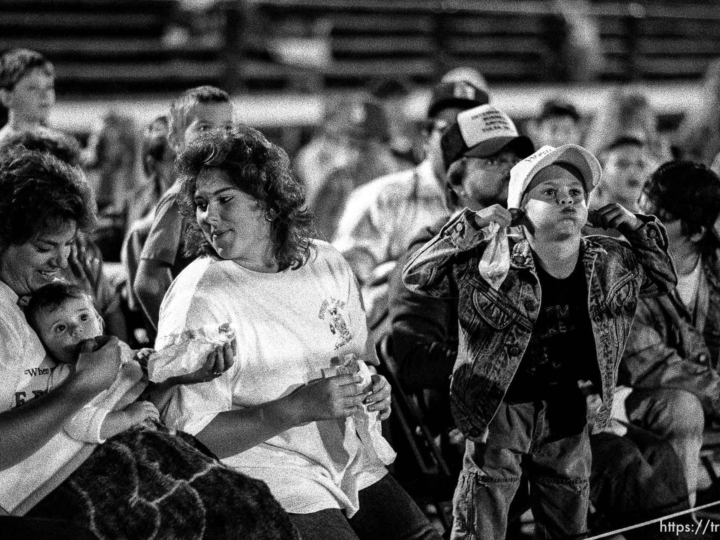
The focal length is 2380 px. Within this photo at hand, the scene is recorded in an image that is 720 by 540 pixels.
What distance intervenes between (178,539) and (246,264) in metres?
1.08

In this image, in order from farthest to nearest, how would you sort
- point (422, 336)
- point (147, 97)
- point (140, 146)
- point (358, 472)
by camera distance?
point (147, 97), point (140, 146), point (422, 336), point (358, 472)

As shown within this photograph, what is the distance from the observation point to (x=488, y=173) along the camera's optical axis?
7717mm

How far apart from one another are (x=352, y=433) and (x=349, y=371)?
0.64 ft

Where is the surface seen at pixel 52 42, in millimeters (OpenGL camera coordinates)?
(-3001, 2225, -23281)

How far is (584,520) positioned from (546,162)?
98cm

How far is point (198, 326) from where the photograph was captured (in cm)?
565

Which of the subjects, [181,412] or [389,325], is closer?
[181,412]

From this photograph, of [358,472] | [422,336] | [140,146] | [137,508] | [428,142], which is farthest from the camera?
[140,146]

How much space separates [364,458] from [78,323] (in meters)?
1.10

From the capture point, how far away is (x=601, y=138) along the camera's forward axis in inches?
546

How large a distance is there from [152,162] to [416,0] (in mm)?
17931

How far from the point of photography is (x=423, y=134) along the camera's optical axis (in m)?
11.5

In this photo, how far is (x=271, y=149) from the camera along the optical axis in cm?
609

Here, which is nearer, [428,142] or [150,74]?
[428,142]

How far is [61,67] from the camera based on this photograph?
2303 centimetres

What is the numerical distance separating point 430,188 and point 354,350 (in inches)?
168

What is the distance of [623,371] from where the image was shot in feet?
25.2

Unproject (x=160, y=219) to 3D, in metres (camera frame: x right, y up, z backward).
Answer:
(-0.66, 0.17, -7.87)

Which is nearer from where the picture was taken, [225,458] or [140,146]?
[225,458]

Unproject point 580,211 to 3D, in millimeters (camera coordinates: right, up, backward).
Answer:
(581, 153, -6290)

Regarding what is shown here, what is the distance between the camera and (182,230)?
7851 millimetres

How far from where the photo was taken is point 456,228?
20.4ft
